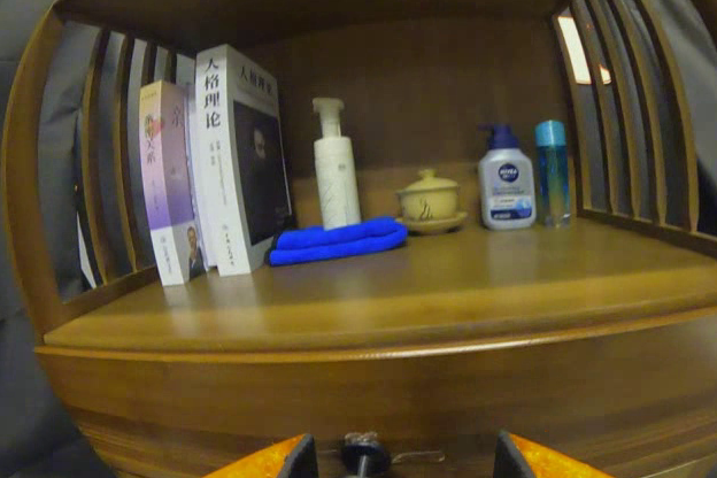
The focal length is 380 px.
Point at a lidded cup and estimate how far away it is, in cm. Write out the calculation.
Location: (429, 198)
Edges: (399, 205), (459, 199)
Size in the image = √((459 − 399)² + (205 − 199)²) = 60 px
Real size ≈ 6.7 cm
Depth = focal length × real size ÷ size in the image = 380 × 6.7 ÷ 60 = 42.4 cm
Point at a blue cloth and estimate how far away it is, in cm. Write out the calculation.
Location: (334, 237)
Edges: (273, 250), (407, 232)
Size in the image = √((407 − 273)² + (250 − 232)²) = 135 px
Real size ≈ 12.8 cm
Depth = focal length × real size ÷ size in the image = 380 × 12.8 ÷ 135 = 36.0 cm
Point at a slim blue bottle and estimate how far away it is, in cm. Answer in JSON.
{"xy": [553, 172], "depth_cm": 38.7}
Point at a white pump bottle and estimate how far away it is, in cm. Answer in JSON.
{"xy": [333, 166], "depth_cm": 37.3}
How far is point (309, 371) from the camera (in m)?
0.17
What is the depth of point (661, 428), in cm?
18.0
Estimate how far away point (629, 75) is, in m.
0.28
